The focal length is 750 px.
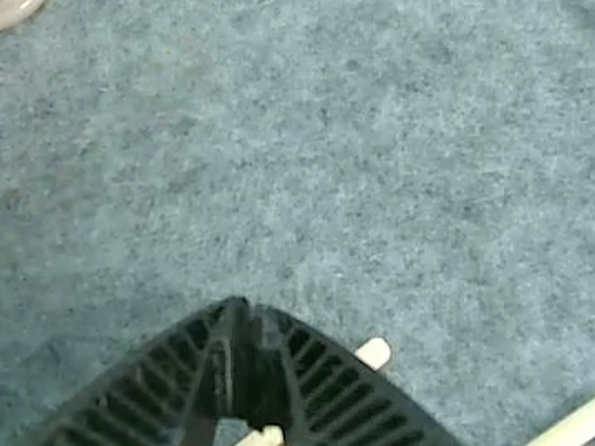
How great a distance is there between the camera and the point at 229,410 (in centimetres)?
11.6

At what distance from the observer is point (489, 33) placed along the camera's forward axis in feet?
0.63

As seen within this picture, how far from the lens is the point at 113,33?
0.21 m

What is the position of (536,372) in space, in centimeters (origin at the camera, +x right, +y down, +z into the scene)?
(5.1, 3.2, 16.1)

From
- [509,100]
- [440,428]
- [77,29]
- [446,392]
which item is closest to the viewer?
[440,428]

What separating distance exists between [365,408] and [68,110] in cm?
13.5

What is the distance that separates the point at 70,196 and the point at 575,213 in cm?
12.3

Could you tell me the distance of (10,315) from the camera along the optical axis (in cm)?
18.0

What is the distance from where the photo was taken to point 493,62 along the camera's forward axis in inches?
7.46

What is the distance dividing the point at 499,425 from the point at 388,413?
0.235 feet

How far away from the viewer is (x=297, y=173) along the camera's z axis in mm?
185

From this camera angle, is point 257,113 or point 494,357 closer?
point 494,357

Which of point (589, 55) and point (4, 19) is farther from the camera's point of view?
point (4, 19)

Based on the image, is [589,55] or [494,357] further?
[589,55]

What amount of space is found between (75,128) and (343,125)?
0.234 ft

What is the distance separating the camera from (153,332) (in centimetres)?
17.4

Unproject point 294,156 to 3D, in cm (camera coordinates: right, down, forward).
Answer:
(-0.1, -1.7, 18.7)

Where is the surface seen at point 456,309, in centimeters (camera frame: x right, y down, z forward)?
(3.5, 1.9, 16.8)

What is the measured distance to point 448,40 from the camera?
0.19 meters

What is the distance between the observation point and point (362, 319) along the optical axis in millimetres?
170

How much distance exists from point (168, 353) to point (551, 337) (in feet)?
0.30

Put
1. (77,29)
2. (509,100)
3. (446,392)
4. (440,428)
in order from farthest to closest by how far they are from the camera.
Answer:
(77,29), (509,100), (446,392), (440,428)

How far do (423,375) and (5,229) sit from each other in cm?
10.8
